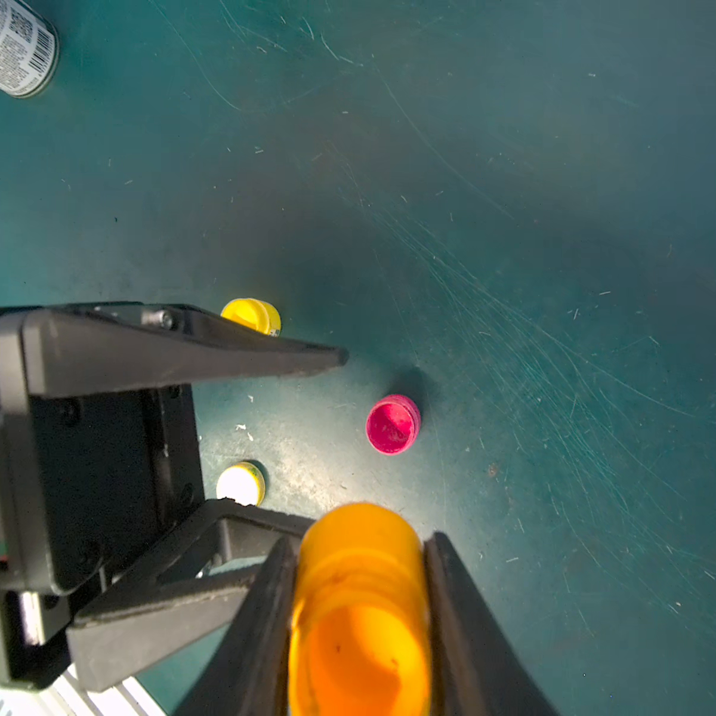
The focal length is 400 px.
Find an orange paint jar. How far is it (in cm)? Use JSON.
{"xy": [358, 620], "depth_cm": 7.1}
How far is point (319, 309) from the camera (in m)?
0.296
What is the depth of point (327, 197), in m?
0.299
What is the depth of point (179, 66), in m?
0.337
